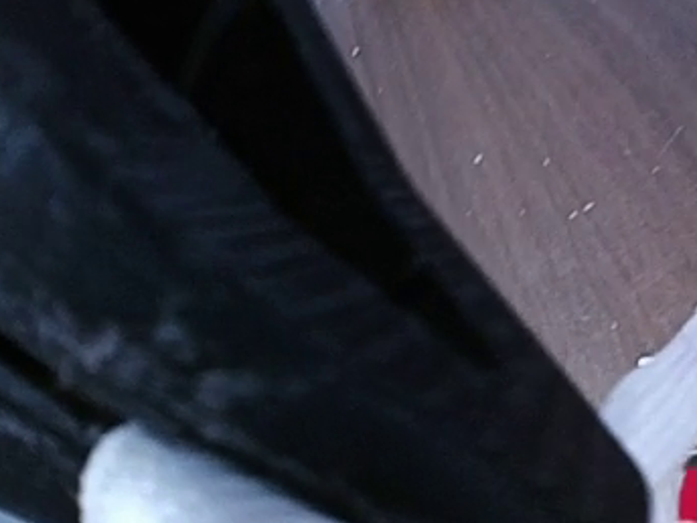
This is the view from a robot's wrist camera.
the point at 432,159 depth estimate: 27.6 centimetres
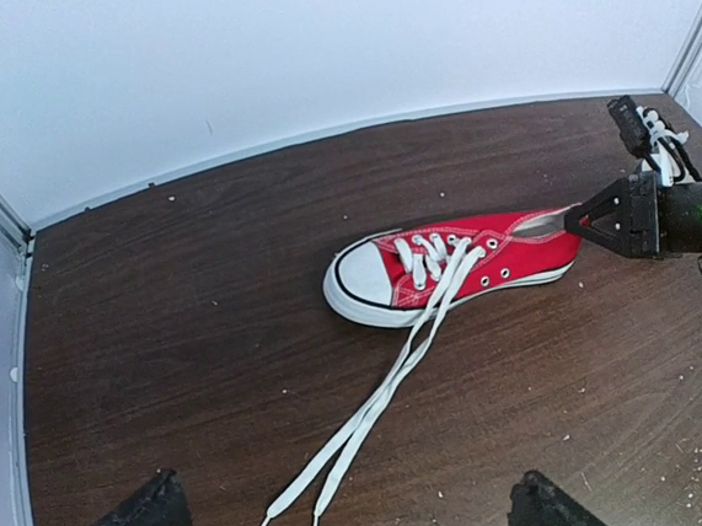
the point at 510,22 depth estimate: 45.7 centimetres
